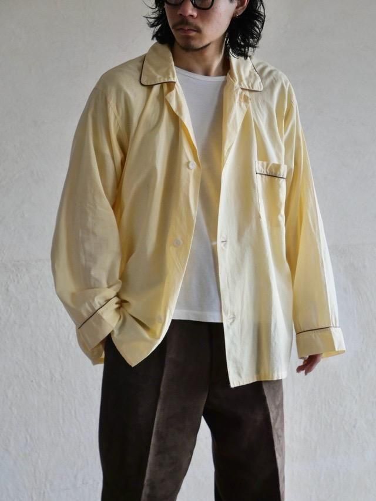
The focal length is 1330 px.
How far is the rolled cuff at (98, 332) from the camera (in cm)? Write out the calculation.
Endpoints: (116, 296), (91, 362)
Physical size ~ 14.0 cm
Size in the image = sqrt((116 - 91)**2 + (362 - 296)**2) = 71 px
Distance from the camera = focal length * physical size / size in the image = 1330 * 14.0 / 71 = 262.3 cm
